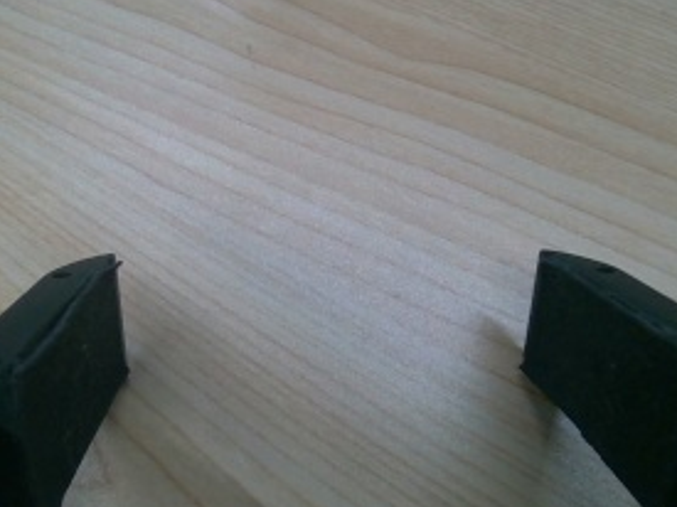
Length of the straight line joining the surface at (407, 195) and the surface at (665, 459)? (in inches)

About 2.9 in.

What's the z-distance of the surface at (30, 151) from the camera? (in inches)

About 4.8 in.

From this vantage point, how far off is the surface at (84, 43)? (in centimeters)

About 14.2 cm.

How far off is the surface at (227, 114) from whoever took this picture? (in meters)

About 0.133 m.

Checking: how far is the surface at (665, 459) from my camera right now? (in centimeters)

About 6.6 cm.

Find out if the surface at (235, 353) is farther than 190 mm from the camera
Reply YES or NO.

NO.

